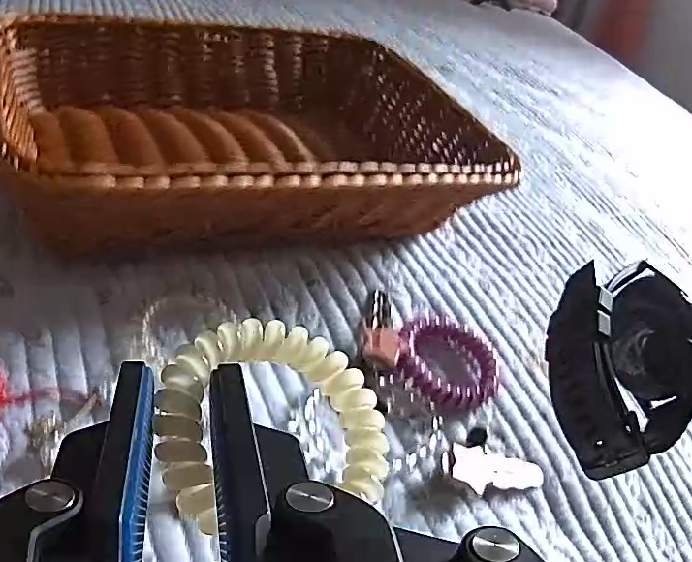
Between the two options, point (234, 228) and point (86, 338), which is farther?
point (234, 228)

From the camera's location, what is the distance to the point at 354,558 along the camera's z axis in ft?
0.232

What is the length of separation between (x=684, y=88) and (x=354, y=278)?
2027 millimetres

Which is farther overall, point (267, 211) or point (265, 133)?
point (265, 133)

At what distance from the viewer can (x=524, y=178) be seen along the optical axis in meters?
0.500

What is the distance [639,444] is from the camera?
164mm

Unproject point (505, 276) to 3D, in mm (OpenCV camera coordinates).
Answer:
(100, -1, 364)

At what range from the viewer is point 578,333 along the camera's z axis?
0.575 ft

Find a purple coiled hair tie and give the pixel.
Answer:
(450, 359)

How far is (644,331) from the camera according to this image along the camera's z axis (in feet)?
0.597

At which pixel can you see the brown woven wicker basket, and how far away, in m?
(248, 180), 0.233 m

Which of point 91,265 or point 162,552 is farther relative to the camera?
point 91,265

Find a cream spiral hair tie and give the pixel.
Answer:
(267, 414)

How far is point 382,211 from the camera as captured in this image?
31.1 cm

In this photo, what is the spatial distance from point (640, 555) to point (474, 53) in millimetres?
747

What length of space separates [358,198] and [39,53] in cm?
21.3

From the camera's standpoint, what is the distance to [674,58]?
5.925ft

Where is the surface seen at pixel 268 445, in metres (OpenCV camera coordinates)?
(-0.012, 0.028, 0.098)

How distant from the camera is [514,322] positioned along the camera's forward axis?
1.083ft

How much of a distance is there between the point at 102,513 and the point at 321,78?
15.45 inches
